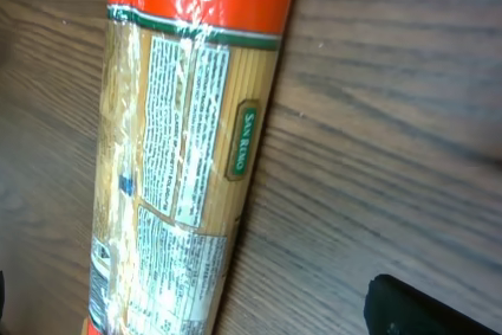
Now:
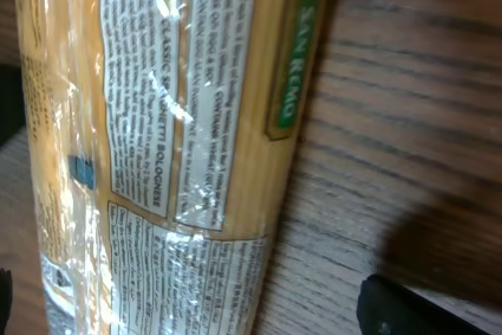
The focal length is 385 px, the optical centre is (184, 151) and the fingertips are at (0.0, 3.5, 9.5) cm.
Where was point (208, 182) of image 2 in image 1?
[193, 200]
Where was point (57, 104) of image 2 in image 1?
[117, 145]
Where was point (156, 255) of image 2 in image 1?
[162, 239]
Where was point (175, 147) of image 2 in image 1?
[177, 178]
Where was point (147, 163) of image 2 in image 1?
[162, 185]
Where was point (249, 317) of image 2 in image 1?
[216, 289]
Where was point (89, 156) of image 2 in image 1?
[131, 177]
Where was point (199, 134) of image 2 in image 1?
[190, 173]
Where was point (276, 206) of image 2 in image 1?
[234, 219]
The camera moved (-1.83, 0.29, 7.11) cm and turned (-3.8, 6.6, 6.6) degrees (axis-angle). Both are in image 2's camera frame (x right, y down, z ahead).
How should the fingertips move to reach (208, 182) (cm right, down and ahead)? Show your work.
Same point in image 1: (193, 200)
Lens distortion: small
Without the rotation = (193, 200) rotated by (3.8, -6.6, -6.6) degrees = (153, 176)
Disparity in x = 153 − 208 = -55 px
Pixels from centre = 153 − 184 = -31 px
Depth = (focal length × move right − pixels from centre × move ahead) / disparity = (385 × (-1.83) − (-31) × 7.11) / (-55) = (-704.55 − (-220.41)) / (-55) = -484.14 / (-55) = 8.8 cm
Right of the camera = (x − centre x) × depth / focal length = (208 − 184) × 8.8 / 385 = 0.5 cm
Down from the camera = (y − centre y) × depth / focal length = (182 − 151) × 8.8 / 385 = 0.7 cm
Offset = (right, down, depth) − fingertips = (0.5, 0.7, 8.8) − (0.0, 3.5, 9.5) = (0.5, -2.8, -0.7) cm
Between the fingers? no
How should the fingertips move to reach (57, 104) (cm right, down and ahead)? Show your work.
Same point in image 1: (117, 145)
Lens distortion: small
Without the rotation = (117, 145) rotated by (3.8, -6.6, -6.6) degrees = (68, 130)
Disparity in y = 130 − 104 = 26 px
Pixels from centre = 130 − 151 = -21 px
Depth = (focal length × move down − pixels from centre × move ahead) / disparity = (385 × 0.29 − (-21) × 7.11) / 26 = (111.65 − (-149.31)) / 26 = 260.96 / 26 = 10.0 cm
Right of the camera = (x − centre x) × depth / focal length = (57 − 184) × 10.0 / 385 = -3.3 cm
Down from the camera = (y − centre y) × depth / focal length = (104 − 151) × 10.0 / 385 = -1.2 cm
Offset = (right, down, depth) − fingertips = (-3.3, -1.2, 10.0) − (0.0, 3.5, 9.5) = (-3.3, -4.7, 0.5) cm
Between the fingers? no
